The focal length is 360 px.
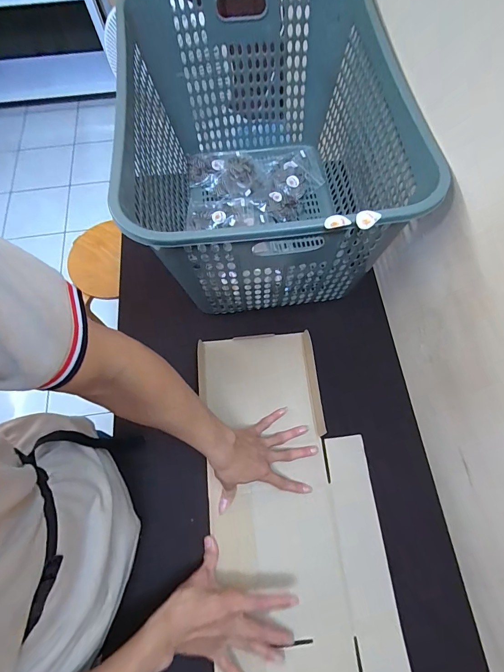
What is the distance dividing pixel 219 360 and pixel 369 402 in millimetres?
319

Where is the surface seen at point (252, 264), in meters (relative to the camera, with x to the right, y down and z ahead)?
(0.003, -0.101, 0.495)

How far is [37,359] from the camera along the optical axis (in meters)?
0.258

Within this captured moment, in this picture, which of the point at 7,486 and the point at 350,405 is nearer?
the point at 7,486

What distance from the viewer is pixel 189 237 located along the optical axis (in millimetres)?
405

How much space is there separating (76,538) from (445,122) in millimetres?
1901

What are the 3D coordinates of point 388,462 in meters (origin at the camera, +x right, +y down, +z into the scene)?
(0.276, 0.254, 0.717)

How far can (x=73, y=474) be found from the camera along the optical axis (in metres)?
0.460

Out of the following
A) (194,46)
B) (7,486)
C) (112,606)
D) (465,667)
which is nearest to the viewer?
(7,486)

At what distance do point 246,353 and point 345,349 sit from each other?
0.208 metres

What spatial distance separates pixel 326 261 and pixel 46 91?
8.471 ft

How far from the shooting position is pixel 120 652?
442mm

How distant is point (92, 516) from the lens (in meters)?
0.457

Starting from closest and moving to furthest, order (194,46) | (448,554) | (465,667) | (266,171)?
(465,667) < (448,554) < (194,46) < (266,171)

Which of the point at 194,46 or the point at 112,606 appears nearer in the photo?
the point at 112,606

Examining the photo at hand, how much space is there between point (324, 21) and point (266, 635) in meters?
1.073

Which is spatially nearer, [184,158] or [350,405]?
[350,405]

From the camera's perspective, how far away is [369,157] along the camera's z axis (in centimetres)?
63.5

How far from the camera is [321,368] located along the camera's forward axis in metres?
0.752

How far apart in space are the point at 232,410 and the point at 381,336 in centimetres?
32.9

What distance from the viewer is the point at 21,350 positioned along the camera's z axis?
24.6 cm

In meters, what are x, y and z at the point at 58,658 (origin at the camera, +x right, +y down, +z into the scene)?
(-0.206, 0.346, 0.413)

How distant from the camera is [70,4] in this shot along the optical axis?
1.827m
